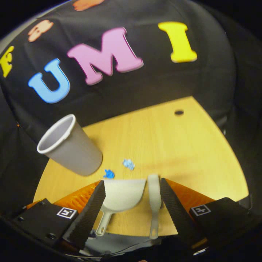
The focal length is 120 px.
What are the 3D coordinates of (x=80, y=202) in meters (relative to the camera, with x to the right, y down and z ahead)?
(-0.044, 0.071, 0.078)

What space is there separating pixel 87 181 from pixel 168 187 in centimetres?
35.3

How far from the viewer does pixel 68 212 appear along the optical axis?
5.5cm

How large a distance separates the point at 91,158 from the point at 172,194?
0.322 meters

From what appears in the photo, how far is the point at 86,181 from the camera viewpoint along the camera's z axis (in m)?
0.363

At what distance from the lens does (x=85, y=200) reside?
0.081m

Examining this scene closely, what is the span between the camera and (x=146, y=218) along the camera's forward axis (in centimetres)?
20.9

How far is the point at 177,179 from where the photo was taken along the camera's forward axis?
0.269m

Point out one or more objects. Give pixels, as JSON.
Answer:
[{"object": "dustpan", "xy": [121, 194]}, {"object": "small white broom", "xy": [154, 198]}, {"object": "blue trash", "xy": [128, 164]}, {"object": "bin", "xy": [70, 145]}]

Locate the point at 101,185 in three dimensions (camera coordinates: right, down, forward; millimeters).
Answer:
(-33, 68, 113)

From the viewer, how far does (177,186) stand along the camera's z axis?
102 millimetres

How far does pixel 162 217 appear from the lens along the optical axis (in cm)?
19.5

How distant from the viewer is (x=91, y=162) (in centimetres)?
36.1

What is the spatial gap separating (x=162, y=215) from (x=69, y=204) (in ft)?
0.781
